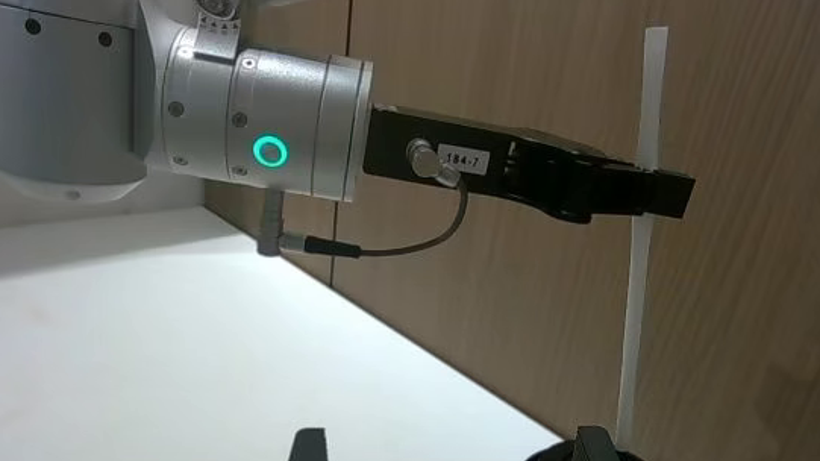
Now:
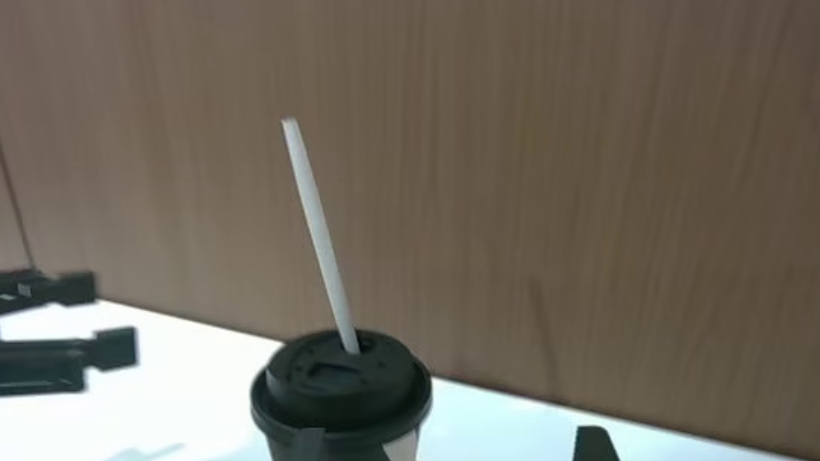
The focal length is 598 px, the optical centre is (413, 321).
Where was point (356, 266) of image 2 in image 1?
[609, 349]
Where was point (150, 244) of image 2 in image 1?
[418, 275]
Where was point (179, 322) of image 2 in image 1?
[424, 349]
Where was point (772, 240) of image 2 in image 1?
out of view
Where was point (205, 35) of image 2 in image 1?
[521, 109]
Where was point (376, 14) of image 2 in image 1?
[700, 121]
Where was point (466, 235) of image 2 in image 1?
[737, 354]
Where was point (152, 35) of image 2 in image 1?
[473, 100]
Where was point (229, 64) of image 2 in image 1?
hidden
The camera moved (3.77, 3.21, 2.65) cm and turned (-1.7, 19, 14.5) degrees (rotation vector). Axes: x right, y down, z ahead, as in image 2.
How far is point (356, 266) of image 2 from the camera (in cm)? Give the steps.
Same point in image 1: (609, 349)
Lens distortion: small
Without the rotation = (609, 349) rotated by (1.7, -19, -14.5) degrees = (405, 307)
Parallax in x = 405 - 356 = 49 px
Pixels from centre = 405 - 413 = -8 px
Depth = (focal length * move right - pixels from centre * move ahead) / parallax = (598 * 3.77 - (-8) * 2.65) / 49 = (2254.46 - (-21.2)) / 49 = 2275.66 / 49 = 46.4 cm
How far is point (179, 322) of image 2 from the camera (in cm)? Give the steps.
Same point in image 1: (424, 349)
Lens distortion: small
Without the rotation = (424, 349) rotated by (1.7, -19, -14.5) degrees = (227, 354)
Parallax in x = 227 - 179 = 48 px
Pixels from centre = 227 - 413 = -186 px
Depth = (focal length * move right - pixels from centre * move ahead) / parallax = (598 * 3.77 - (-186) * 2.65) / 48 = (2254.46 - (-492.9)) / 48 = 2747.36 / 48 = 57.2 cm
